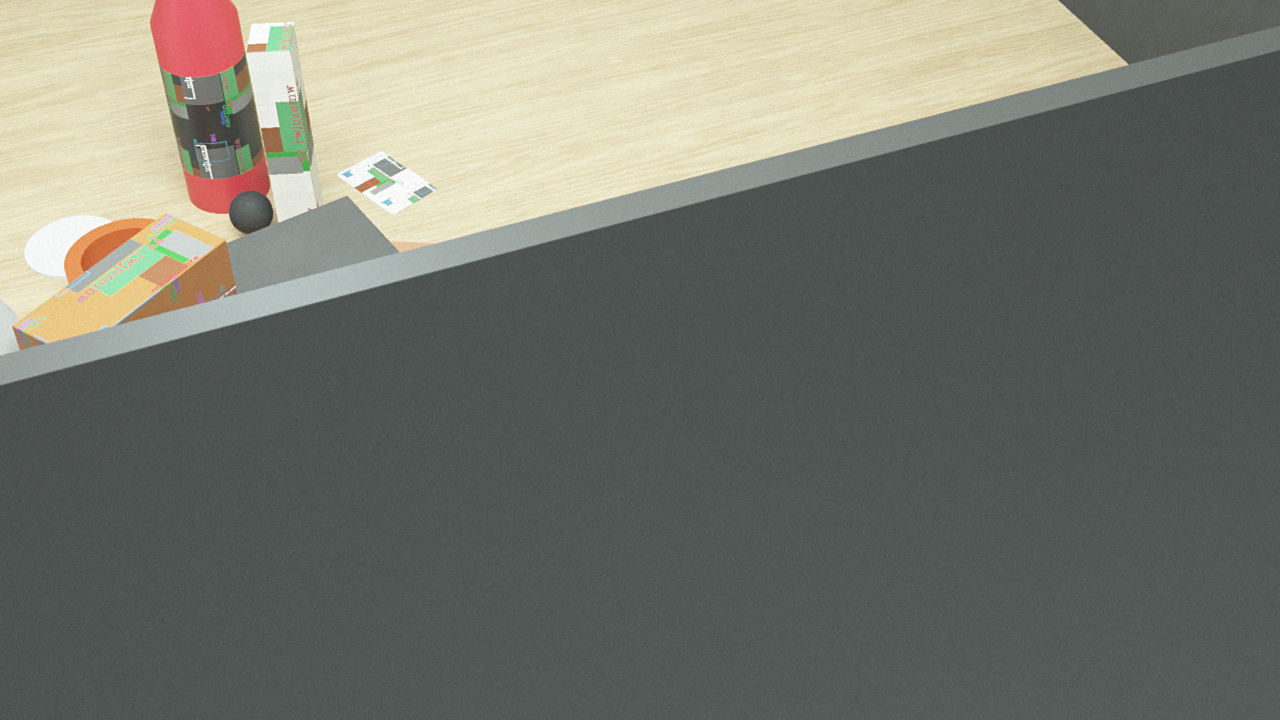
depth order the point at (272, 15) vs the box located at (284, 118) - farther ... the point at (272, 15)
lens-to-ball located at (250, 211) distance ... 5.3 ft
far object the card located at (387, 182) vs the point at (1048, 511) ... the card located at (387, 182)
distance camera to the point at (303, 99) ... 5.2 ft
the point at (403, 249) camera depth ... 5.3 ft
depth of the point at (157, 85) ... 6.0 ft
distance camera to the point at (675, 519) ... 3.4 ft
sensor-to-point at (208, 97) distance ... 5.2 ft
